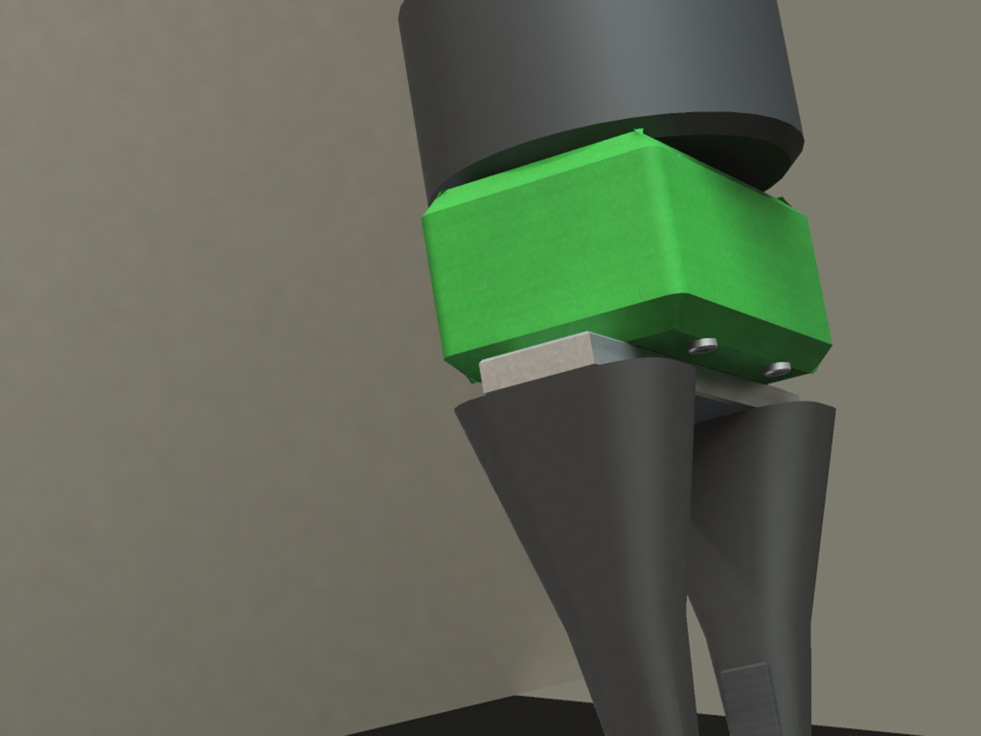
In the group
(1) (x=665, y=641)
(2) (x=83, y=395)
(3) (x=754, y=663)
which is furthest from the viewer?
(2) (x=83, y=395)

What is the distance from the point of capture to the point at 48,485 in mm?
4361

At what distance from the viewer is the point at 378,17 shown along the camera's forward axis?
498.2 centimetres

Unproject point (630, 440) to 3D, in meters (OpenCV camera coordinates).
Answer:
(0.022, 0.011, 0.378)

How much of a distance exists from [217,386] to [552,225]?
14.208 ft

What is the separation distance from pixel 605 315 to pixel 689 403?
0.020 metres

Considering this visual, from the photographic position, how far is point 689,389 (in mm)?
389

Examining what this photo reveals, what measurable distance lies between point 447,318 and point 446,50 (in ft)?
0.158

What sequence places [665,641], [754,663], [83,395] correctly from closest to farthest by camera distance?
[665,641]
[754,663]
[83,395]

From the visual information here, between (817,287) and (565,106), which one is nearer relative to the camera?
(565,106)

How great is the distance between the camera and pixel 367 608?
201.30 inches

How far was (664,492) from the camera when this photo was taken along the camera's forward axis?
38.1 cm

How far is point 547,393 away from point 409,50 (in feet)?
0.263

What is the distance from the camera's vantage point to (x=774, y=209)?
17.09 inches

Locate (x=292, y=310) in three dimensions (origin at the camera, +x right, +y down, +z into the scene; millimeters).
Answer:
(-398, -117, 4846)

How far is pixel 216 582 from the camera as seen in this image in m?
4.734

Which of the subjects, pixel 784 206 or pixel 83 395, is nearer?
pixel 784 206

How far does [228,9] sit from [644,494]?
4340 millimetres

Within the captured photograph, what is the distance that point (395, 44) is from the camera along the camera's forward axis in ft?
16.505

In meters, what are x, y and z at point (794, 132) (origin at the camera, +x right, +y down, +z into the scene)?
(0.053, -0.041, 0.420)

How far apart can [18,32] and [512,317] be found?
3.951 meters

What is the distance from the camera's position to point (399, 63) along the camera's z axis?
504.6 centimetres
